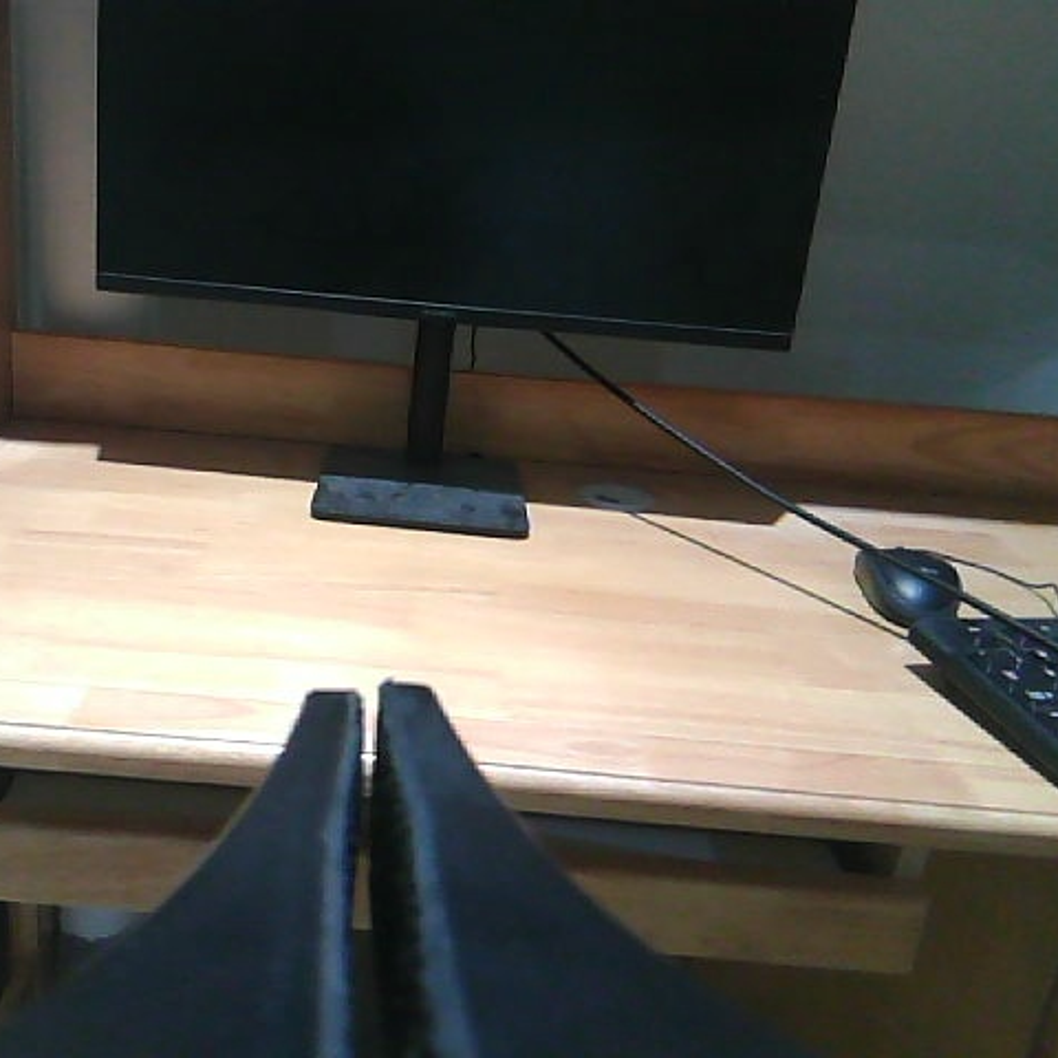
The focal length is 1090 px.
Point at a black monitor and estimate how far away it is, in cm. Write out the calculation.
Location: (472, 155)
Opposite edges: (98, 267), (805, 267)
Size in pixels = 805 - 98 = 707 px
True size ~ 54.6 cm
Depth = focal length * true size / size in pixels = 1090 * 54.6 / 707 = 84.2 cm
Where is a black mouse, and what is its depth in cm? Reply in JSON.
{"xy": [907, 583], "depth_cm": 76.6}
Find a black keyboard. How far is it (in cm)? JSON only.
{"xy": [1012, 686], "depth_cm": 62.5}
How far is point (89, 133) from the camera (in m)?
0.988
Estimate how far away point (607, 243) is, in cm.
84.8
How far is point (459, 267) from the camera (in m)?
0.854
